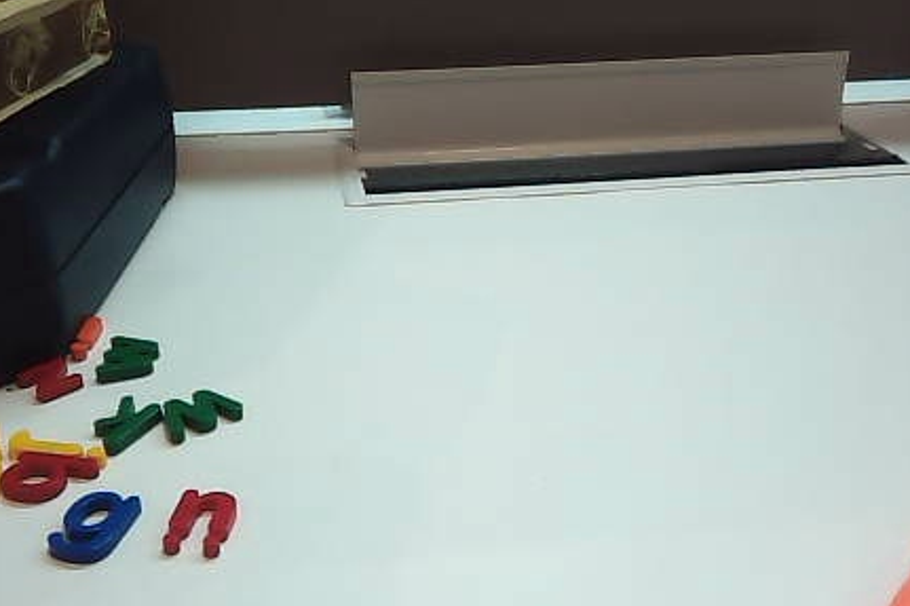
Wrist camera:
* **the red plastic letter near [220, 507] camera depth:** 345 millimetres
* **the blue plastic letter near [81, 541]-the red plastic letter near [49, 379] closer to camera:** the blue plastic letter
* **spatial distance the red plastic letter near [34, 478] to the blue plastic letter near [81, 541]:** 51 millimetres
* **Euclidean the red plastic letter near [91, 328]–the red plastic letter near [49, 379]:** 44 millimetres
